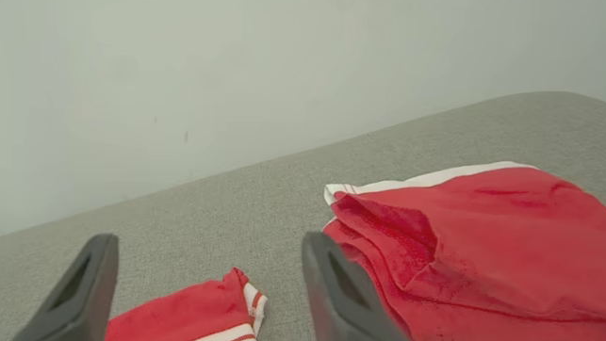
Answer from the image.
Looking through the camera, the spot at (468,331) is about 21 cm away.
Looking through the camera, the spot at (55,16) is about 53 cm away.
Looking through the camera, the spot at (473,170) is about 34 cm away.
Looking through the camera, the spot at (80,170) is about 62 cm away.
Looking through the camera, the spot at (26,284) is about 36 cm away.
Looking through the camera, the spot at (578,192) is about 31 cm away.
